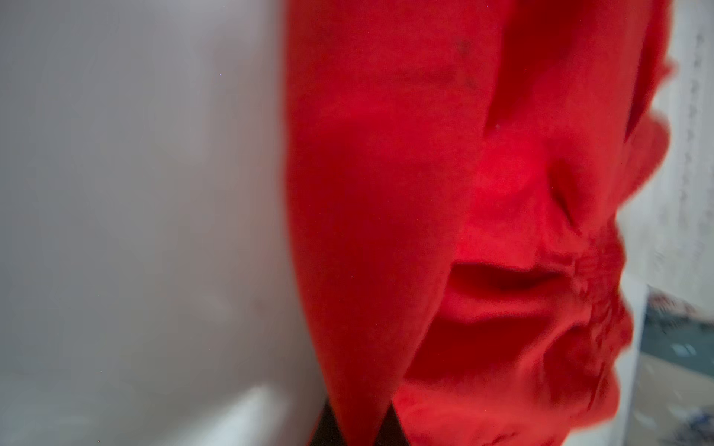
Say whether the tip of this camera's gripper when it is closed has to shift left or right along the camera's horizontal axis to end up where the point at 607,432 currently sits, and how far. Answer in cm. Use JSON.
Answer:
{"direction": "right", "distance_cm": 39.0}

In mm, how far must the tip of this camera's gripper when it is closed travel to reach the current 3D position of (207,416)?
51

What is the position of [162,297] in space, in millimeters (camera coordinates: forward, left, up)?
(72, 56, -22)

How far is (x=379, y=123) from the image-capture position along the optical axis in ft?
0.262

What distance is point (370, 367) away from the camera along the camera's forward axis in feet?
0.285

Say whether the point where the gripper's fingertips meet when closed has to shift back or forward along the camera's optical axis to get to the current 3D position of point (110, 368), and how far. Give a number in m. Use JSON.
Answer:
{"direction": "back", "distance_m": 0.026}

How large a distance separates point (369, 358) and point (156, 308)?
2.71 inches

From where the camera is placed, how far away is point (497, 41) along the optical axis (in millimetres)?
92

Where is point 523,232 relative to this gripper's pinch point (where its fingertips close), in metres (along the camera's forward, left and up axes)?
(0.020, -0.078, 0.045)

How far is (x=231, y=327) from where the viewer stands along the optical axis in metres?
0.085

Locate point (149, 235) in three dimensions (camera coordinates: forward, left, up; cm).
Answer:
(6.8, 5.6, -0.5)

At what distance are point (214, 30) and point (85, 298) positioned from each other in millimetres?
75

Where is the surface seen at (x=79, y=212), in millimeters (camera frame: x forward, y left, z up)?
(61, 67, 1)

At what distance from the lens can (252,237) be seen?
84 mm

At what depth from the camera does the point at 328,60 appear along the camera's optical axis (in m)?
0.076

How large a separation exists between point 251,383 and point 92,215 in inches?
2.73

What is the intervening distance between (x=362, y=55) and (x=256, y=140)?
4.0 centimetres

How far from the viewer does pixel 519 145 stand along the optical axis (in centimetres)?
10.3

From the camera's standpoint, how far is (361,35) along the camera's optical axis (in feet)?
0.246

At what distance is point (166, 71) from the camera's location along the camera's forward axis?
0.067 metres

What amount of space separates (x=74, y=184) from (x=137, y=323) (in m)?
0.037

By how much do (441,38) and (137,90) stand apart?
9.0 cm
